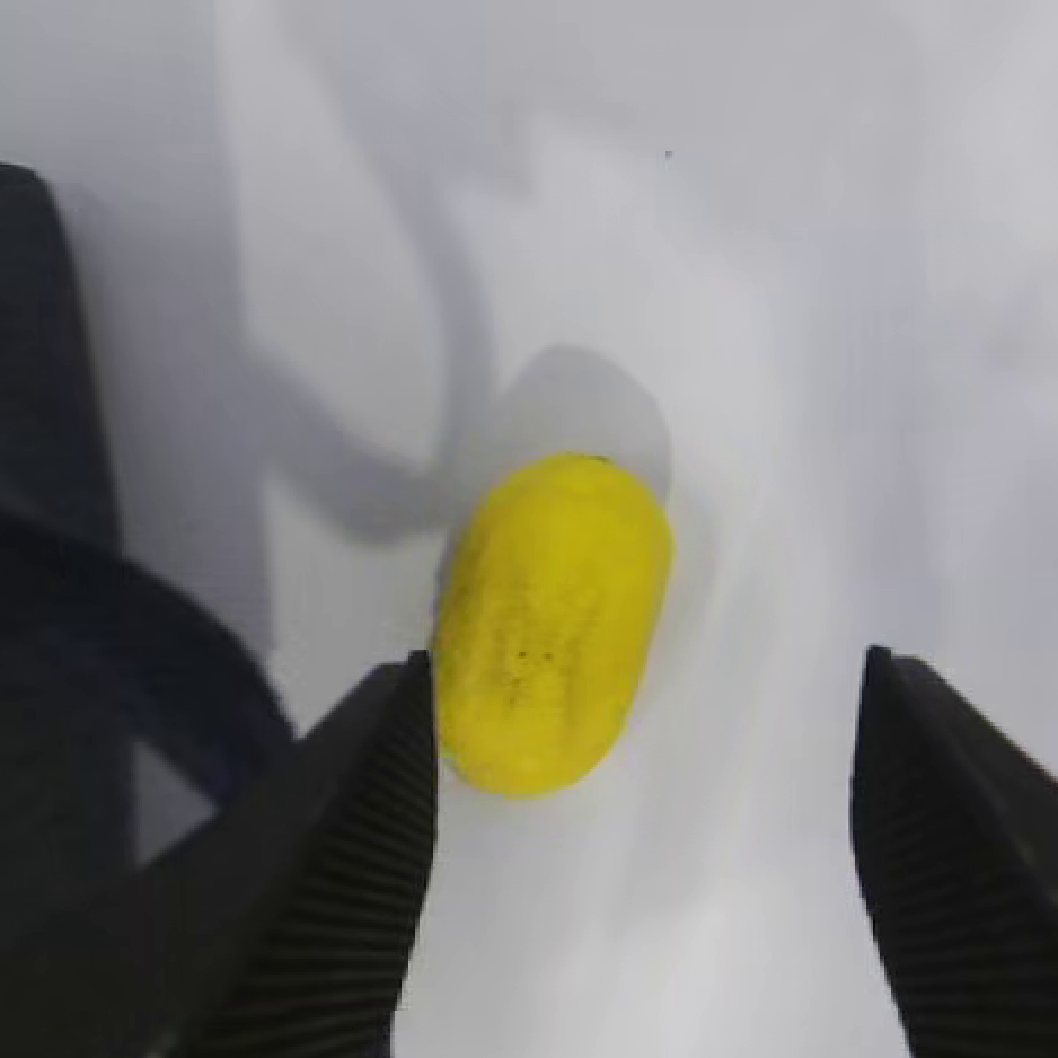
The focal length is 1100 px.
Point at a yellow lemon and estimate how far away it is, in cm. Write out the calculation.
Position in the image: (565, 551)
Opposite edges: (500, 793), (590, 458)
Size in pixels = √((590 - 500)² + (793 - 458)²) = 347 px
True size ≈ 7.4 cm
Distance = focal length · true size / size in pixels = 1100 · 7.4 / 347 = 23.5 cm
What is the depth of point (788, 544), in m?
0.265
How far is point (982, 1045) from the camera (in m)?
0.084
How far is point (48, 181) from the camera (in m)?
0.259
